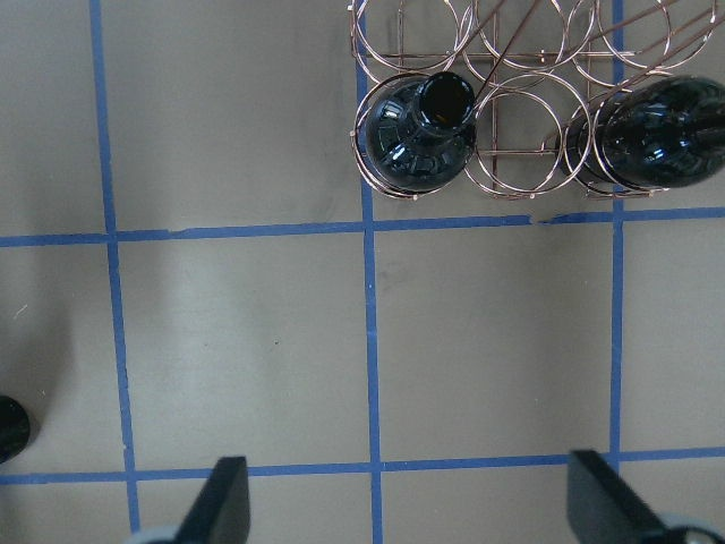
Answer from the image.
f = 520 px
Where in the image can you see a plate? Not in this picture.
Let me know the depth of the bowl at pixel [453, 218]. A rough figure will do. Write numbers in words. No bowl in this image.
